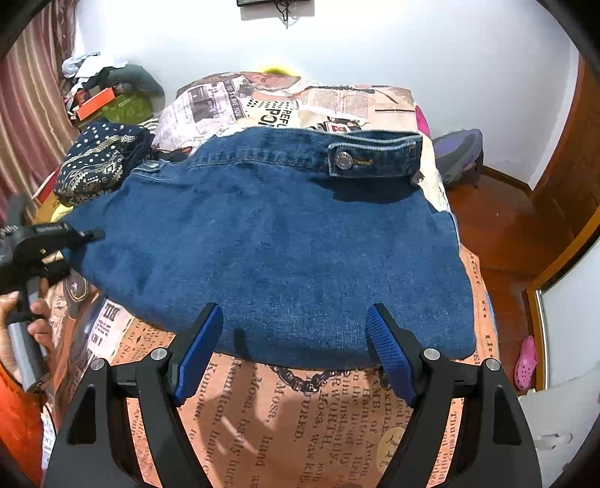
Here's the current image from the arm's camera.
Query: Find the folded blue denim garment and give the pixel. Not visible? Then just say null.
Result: [270, 240]
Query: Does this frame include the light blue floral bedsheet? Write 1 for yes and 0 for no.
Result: 0
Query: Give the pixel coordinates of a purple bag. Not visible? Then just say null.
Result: [458, 154]
